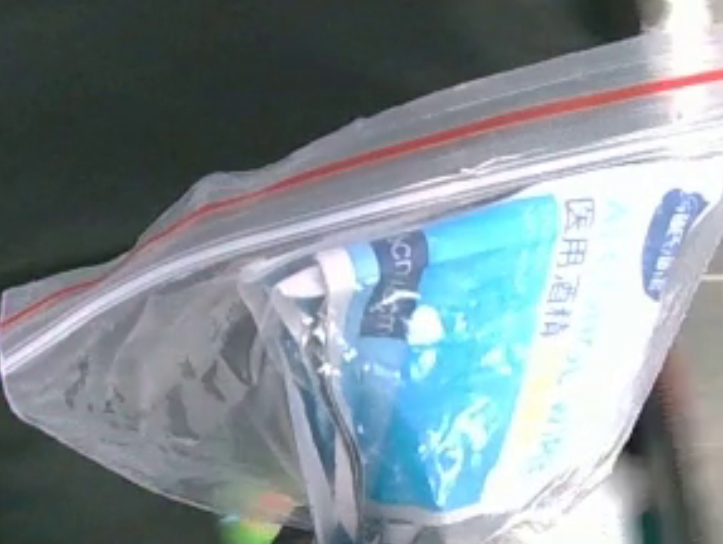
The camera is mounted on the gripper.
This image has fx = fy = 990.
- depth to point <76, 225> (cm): 24
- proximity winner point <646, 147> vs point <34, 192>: point <646, 147>
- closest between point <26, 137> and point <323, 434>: point <323, 434>
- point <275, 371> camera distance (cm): 12
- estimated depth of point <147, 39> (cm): 25
